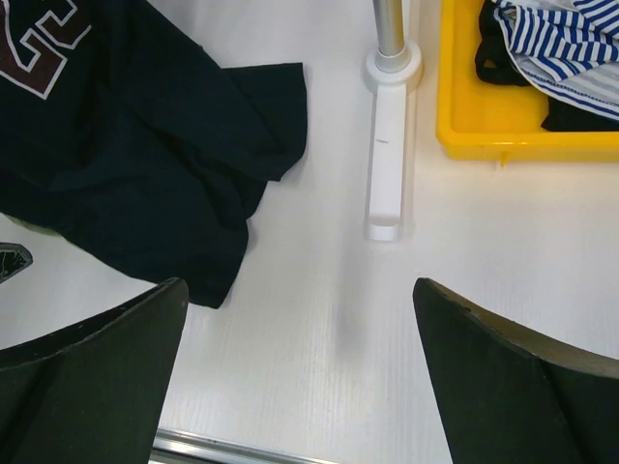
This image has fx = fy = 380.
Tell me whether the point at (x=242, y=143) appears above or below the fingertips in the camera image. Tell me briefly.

In the camera image, the point at (x=242, y=143) is above the fingertips.

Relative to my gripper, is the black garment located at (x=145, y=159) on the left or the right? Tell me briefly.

Left!

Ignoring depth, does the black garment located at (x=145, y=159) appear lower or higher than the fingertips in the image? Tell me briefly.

The black garment located at (x=145, y=159) is higher in the image.

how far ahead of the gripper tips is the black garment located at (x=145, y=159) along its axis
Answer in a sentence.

I'd say 0.229 metres.

